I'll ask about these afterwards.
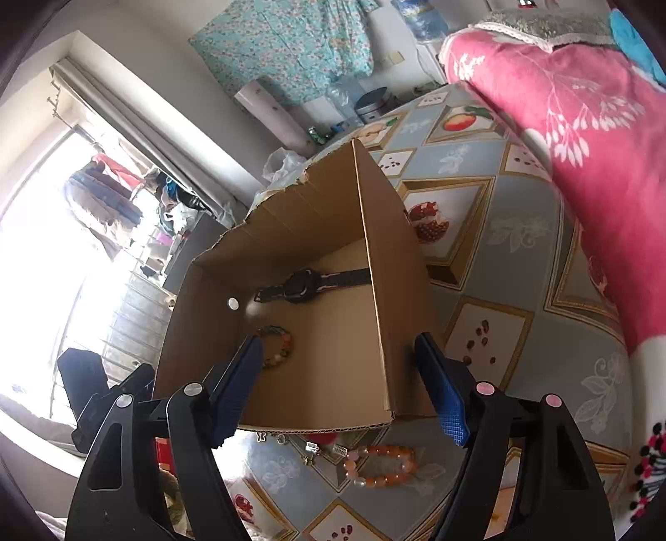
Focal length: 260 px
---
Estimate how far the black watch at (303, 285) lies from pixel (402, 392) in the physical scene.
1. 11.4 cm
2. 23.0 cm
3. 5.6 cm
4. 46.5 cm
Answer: 2
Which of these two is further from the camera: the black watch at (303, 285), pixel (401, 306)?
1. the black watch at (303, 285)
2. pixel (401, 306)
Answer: 1
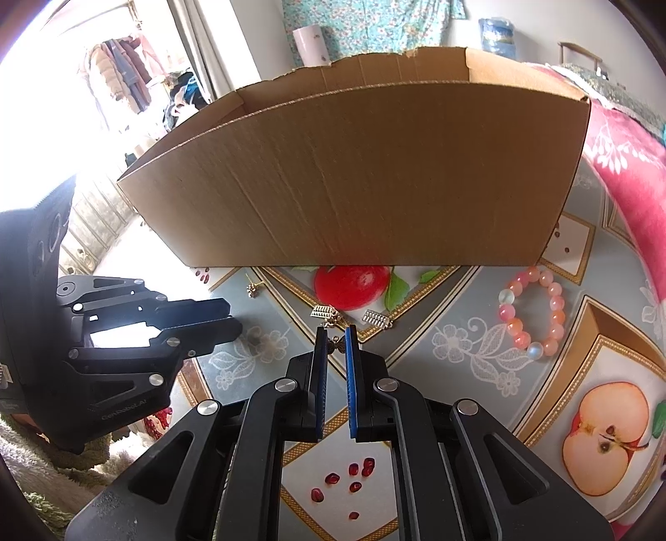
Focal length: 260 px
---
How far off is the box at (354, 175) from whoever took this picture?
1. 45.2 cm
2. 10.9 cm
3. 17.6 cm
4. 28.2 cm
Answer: 2
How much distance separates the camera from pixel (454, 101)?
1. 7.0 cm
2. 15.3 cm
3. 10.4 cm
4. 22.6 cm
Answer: 1
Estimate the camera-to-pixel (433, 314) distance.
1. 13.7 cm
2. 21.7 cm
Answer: 1
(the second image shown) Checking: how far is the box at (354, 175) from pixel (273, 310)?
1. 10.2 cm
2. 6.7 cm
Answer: 1
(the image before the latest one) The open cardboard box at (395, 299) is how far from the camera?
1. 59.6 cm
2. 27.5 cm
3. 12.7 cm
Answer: 3
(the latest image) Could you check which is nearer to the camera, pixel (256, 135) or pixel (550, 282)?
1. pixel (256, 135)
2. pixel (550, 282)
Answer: 1
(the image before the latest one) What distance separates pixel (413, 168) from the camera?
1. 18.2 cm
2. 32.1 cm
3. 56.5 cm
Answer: 2
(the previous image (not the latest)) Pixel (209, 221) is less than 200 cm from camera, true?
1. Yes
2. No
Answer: 1
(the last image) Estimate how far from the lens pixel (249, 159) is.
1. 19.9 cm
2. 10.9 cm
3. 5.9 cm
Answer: 2
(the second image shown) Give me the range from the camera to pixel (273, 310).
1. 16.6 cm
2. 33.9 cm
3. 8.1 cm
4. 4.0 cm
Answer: 1
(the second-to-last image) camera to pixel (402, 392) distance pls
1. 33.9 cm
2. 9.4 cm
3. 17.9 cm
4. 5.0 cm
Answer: 2
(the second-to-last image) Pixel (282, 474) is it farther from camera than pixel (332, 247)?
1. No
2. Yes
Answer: 1
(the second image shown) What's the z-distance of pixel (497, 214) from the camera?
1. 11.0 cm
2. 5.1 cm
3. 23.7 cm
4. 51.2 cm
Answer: 1
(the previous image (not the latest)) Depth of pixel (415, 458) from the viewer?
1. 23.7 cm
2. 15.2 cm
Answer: 2
